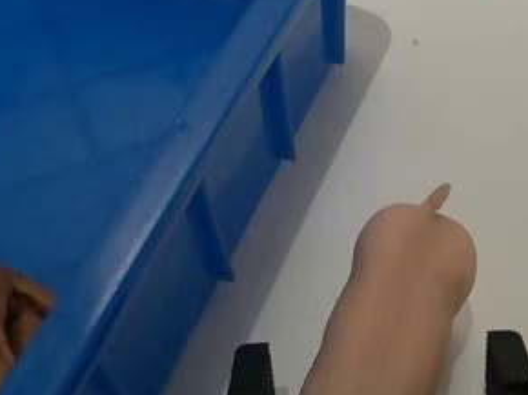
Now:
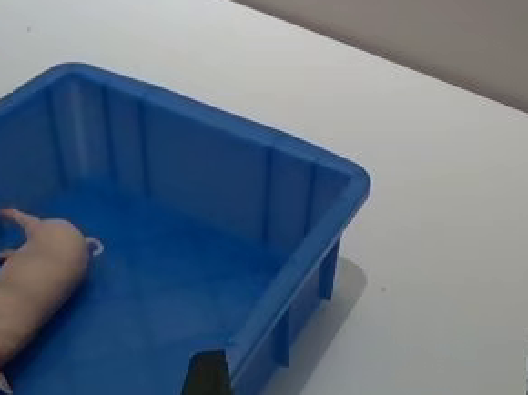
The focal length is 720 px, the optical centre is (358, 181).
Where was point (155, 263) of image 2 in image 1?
[94, 42]
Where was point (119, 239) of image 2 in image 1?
[37, 19]
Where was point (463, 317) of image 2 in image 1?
[527, 66]
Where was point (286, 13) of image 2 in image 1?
out of view
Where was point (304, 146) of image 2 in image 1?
out of view
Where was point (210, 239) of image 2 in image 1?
[166, 2]
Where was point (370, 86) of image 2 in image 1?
out of view
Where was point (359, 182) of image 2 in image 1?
out of view
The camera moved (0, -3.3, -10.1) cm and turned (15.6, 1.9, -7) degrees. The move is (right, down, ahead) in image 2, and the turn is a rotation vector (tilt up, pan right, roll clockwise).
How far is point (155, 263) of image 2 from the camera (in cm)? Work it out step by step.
Same point in image 1: (94, 42)
Lens distortion: small
With the camera's turn undone = (94, 42) rotated by (-15.6, -1.9, 7) degrees = (79, 207)
Parallax in x = 79 − 155 = -76 px
Pixels from centre = 79 − 358 = -279 px
Depth = (focal length × move right − pixels from centre × move ahead) / parallax = (720 × 0 − (-279) × (-10.1)) / (-76) = (0 − 2817.9) / (-76) = -2817.9 / (-76) = 37.1 cm
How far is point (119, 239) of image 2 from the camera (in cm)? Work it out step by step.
Same point in image 1: (37, 19)
Lens distortion: small
With the camera's turn undone = (37, 19) rotated by (-15.6, -1.9, 7) degrees = (28, 178)
Parallax in x = 28 − 119 = -91 px
Pixels from centre = 28 − 358 = -330 px
Depth = (focal length × move right − pixels from centre × move ahead) / parallax = (720 × 0 − (-330) × (-10.1)) / (-91) = (0 − 3333) / (-91) = -3333 / (-91) = 36.6 cm
